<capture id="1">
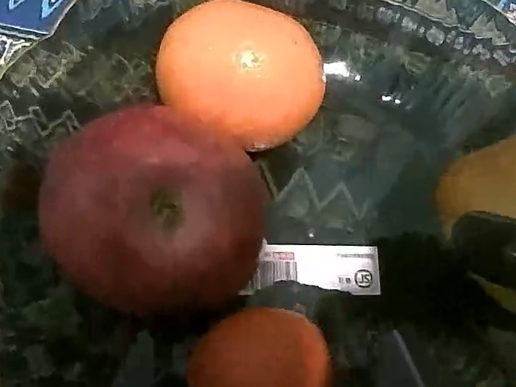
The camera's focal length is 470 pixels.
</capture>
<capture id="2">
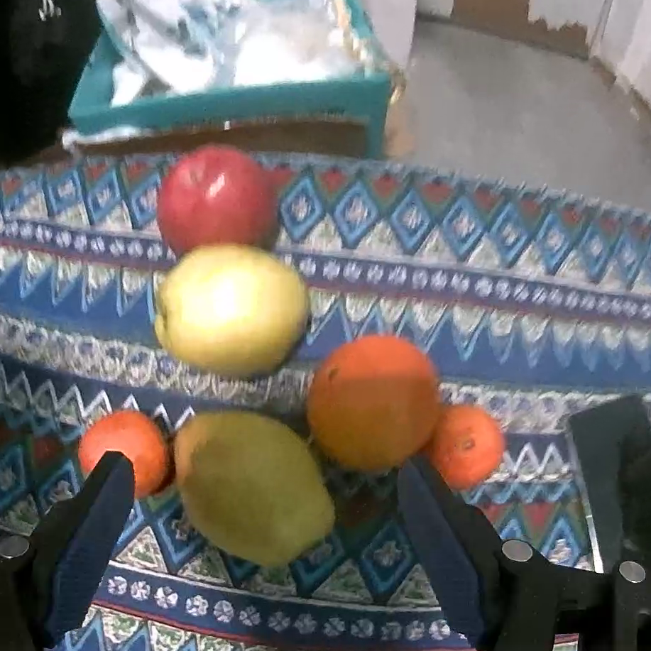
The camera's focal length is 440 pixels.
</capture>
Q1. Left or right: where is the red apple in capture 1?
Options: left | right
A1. left

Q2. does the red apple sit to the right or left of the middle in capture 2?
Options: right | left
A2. left

